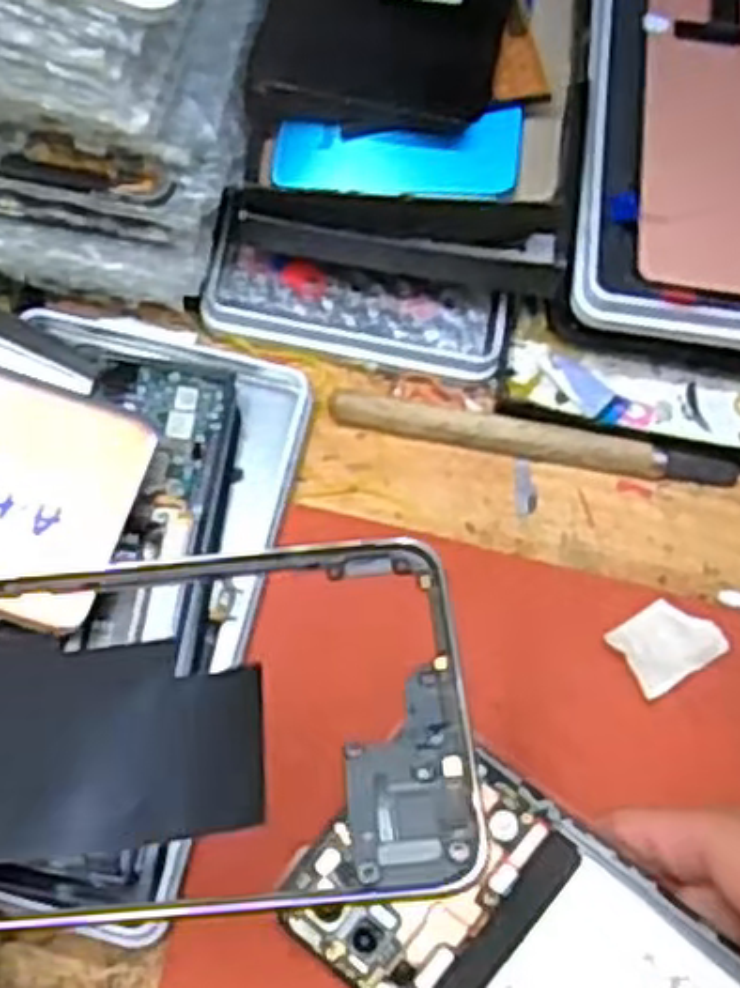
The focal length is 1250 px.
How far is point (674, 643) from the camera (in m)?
0.368
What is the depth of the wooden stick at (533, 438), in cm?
40.8
